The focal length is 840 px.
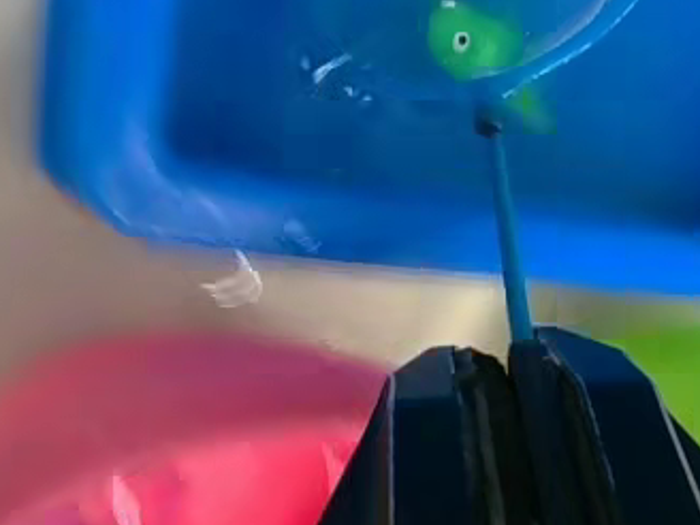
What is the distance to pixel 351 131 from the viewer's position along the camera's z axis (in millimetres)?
179

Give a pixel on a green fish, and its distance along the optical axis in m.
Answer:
[464,41], 0.184 m

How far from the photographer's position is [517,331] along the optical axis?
0.303ft

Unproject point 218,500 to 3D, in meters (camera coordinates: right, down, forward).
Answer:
(-0.027, 0.050, 0.173)

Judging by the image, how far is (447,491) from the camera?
0.062 m

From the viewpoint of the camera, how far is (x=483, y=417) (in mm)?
72

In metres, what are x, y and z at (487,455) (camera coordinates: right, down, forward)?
(0.011, 0.016, 0.068)

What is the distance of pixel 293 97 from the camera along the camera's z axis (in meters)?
0.175

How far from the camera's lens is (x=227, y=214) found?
0.117m

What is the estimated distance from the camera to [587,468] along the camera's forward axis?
6.3 cm

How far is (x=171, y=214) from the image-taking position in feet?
0.385

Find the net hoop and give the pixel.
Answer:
(485, 1)
